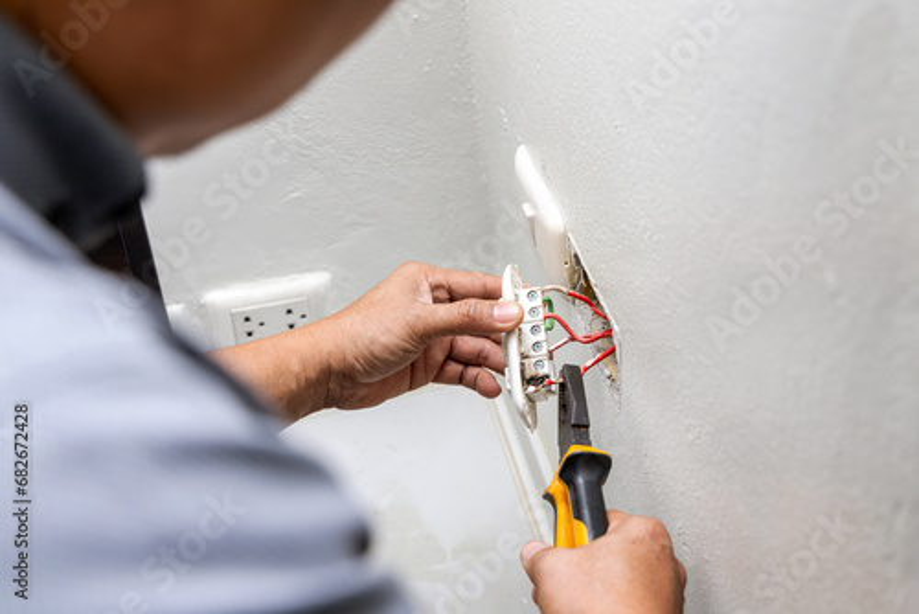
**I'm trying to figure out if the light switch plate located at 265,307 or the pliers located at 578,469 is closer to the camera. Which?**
pliers

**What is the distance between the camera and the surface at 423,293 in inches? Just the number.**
41.4

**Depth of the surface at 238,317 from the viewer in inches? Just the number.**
54.0

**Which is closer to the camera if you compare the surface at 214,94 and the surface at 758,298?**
surface at 214,94

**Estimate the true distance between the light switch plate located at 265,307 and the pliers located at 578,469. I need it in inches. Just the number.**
22.9

